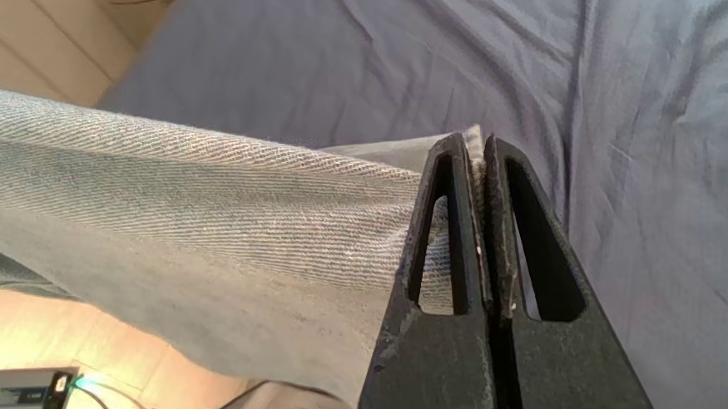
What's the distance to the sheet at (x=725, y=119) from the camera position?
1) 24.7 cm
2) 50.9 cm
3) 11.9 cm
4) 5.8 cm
2) 50.9 cm
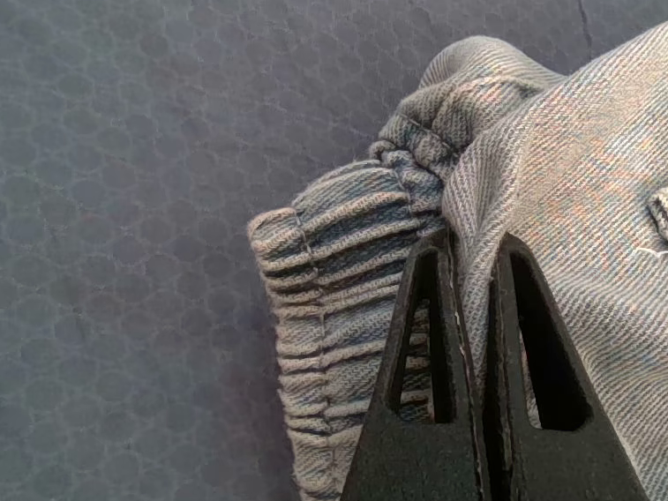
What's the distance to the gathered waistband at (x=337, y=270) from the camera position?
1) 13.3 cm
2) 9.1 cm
1) 13.3 cm
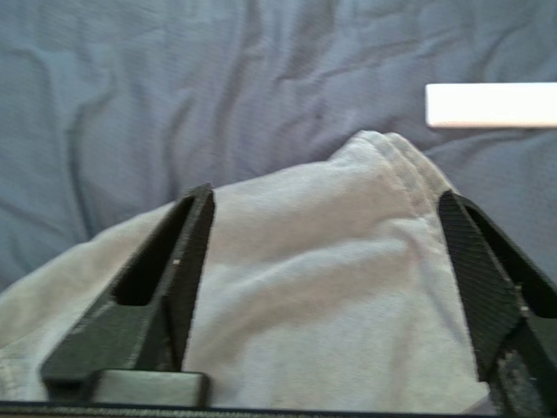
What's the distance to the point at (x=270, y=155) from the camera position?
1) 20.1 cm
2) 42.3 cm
2) 42.3 cm
